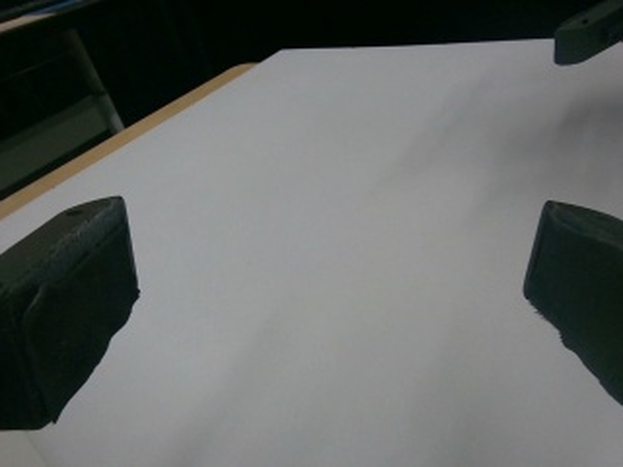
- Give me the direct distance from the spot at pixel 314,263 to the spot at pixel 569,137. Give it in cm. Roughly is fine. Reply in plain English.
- The distance is about 22 cm.
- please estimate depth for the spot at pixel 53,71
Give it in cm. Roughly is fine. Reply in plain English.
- 168 cm, roughly.
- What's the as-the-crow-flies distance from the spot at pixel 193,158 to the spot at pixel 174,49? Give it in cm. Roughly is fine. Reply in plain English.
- Just about 235 cm.
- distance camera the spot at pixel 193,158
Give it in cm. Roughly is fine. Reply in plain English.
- Looks like 41 cm.
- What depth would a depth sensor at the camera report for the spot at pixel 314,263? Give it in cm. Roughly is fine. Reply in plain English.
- It's 26 cm away.
